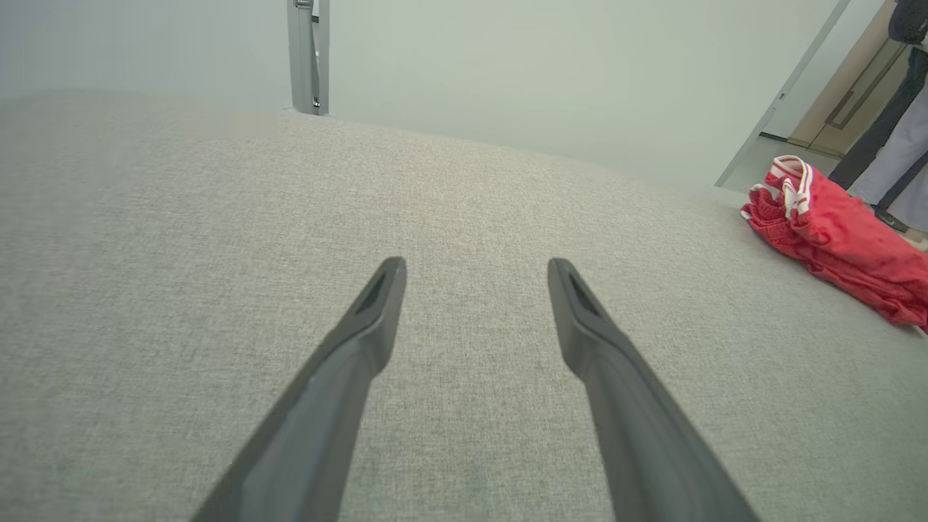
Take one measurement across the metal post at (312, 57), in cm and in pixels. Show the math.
Real size ~ 6.4 cm
Opposite edges: (289, 57), (328, 57)
Size in the image = 328 - 289 = 39 px
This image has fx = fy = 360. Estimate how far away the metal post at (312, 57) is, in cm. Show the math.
Depth = focal length * real size / size in the image = 360 * 6.4 / 39 = 59.1 cm
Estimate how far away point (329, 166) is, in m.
0.290
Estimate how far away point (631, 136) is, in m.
0.736
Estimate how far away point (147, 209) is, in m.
0.212
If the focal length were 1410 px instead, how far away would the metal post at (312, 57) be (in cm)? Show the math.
Depth = focal length * real size / size in the image = 1410 * 6.4 / 39 = 231.4 cm
